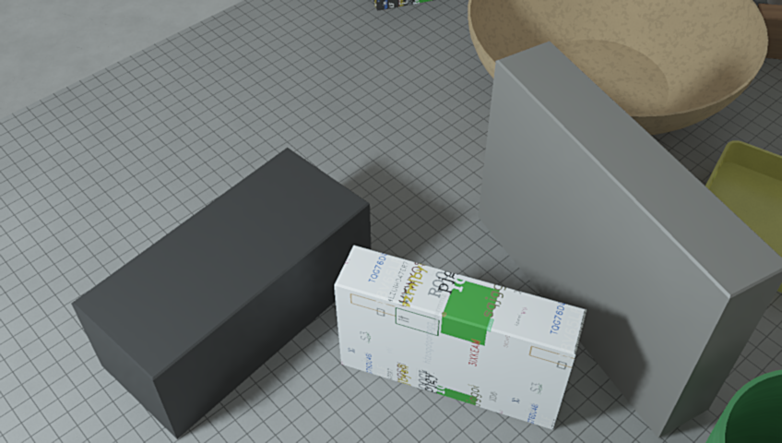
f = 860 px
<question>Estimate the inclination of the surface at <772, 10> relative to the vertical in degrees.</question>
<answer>90</answer>
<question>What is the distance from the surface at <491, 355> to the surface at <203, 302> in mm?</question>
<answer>126</answer>
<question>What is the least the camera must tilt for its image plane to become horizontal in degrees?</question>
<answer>40</answer>
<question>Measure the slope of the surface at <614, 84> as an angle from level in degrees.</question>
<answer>0</answer>
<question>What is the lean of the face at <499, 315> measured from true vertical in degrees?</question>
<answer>90</answer>
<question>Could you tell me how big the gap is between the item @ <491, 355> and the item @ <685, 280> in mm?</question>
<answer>22</answer>
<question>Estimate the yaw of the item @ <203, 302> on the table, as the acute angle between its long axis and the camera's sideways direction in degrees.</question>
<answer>48</answer>
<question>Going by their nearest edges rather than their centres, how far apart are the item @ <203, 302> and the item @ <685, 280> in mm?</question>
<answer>68</answer>
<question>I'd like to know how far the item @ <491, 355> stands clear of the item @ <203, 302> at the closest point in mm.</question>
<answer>19</answer>
